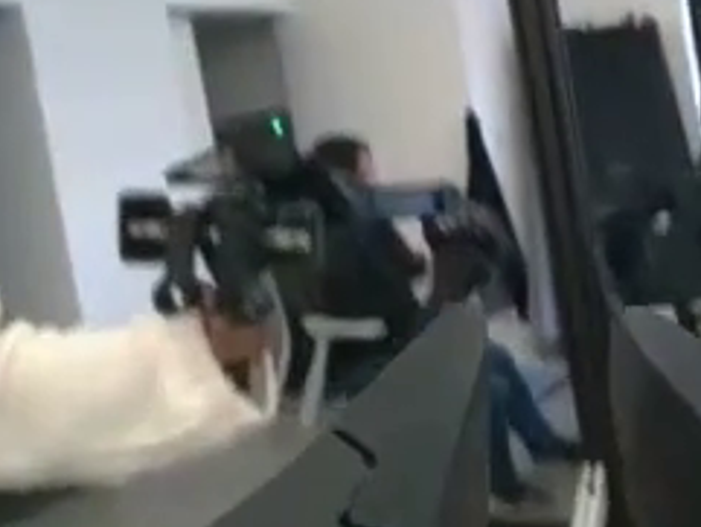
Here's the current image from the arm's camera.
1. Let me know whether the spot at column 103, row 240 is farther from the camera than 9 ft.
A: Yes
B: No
A
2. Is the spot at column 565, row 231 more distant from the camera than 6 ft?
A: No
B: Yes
A
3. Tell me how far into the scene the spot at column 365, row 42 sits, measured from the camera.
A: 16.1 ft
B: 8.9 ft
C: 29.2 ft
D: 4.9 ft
A
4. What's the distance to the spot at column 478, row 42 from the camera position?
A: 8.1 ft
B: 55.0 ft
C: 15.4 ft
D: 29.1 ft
C
